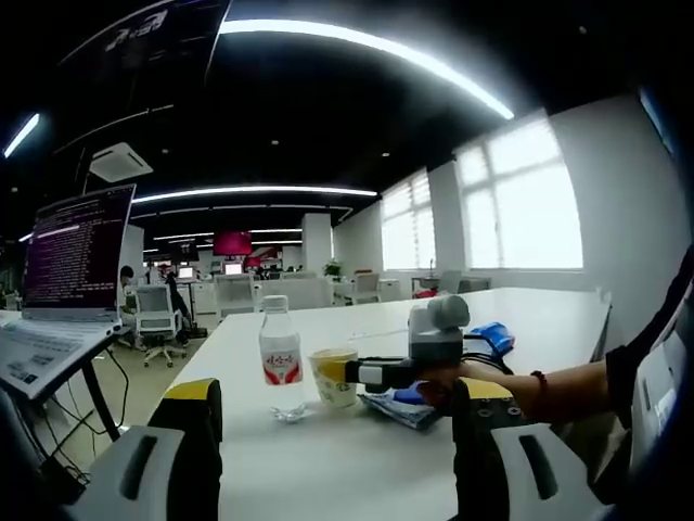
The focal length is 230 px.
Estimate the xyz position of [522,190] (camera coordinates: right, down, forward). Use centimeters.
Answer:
(204.1, -97.0, 187.1)

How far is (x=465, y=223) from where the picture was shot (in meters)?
2.825

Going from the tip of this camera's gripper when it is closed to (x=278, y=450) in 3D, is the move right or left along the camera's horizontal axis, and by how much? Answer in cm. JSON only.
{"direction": "left", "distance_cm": 7.3}

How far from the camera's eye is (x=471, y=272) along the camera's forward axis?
108.92 inches

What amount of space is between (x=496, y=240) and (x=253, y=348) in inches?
112.13

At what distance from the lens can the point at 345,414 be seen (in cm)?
29.5

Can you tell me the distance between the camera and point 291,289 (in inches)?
60.75

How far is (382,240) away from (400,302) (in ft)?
13.250

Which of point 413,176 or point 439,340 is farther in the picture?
point 413,176

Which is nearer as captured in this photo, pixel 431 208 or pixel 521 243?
pixel 521 243

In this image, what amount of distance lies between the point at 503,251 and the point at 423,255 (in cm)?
169.3

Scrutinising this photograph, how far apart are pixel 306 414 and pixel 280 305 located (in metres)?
0.169

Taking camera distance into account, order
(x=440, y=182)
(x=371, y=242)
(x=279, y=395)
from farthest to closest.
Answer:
(x=371, y=242)
(x=440, y=182)
(x=279, y=395)

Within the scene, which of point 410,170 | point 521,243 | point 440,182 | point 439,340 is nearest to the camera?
point 439,340

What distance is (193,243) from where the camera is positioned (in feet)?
10.286

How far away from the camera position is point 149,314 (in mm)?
1921

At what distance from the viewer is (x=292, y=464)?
0.615ft

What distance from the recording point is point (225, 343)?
24.91 inches

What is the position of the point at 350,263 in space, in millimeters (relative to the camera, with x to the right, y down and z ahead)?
(255, -372, 6581)

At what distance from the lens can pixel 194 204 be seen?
4.371 m

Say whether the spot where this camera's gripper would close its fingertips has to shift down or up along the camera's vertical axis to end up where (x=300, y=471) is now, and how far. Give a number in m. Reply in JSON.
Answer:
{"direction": "down", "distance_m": 0.156}

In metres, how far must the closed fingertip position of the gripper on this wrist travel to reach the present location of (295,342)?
0.169

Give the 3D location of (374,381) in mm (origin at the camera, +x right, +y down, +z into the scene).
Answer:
(37, 118, 238)

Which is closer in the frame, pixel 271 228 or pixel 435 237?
pixel 435 237

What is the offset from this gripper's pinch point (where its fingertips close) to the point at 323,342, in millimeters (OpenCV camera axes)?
(-51, 143, 532)

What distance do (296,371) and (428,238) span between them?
3824 mm

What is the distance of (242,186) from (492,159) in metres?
4.020
